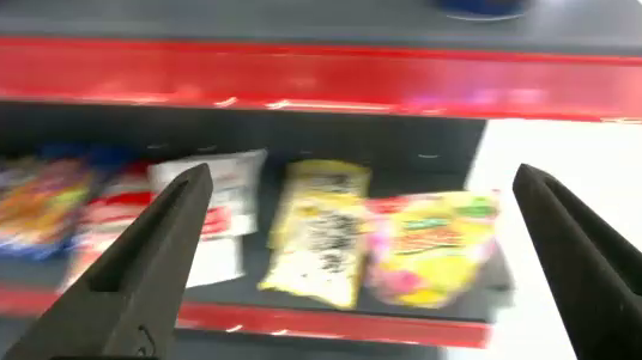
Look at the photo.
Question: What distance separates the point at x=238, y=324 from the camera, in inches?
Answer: 23.9 inches.

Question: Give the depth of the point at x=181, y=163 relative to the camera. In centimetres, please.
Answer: 67.7 centimetres.

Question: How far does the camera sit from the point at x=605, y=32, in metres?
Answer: 0.222 metres.

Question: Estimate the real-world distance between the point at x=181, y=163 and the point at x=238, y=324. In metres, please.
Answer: 0.284 metres.

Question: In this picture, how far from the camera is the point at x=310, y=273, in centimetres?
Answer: 57.9 centimetres.

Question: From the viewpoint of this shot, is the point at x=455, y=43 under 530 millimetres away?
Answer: Yes.

